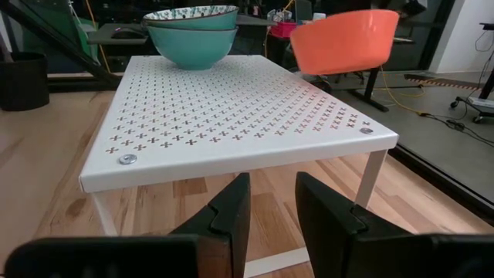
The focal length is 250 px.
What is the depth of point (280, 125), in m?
0.20
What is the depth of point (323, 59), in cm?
27.1
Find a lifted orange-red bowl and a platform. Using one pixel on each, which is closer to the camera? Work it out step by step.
Lifted orange-red bowl: pixel (346, 40), depth ≈ 25.3 cm
Platform: pixel (231, 112), depth ≈ 21.5 cm
Comparison: 21.5 < 25.3
Answer: platform
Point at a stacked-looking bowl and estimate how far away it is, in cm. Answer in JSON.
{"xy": [191, 35], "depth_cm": 28.3}
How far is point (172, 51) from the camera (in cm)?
30.1
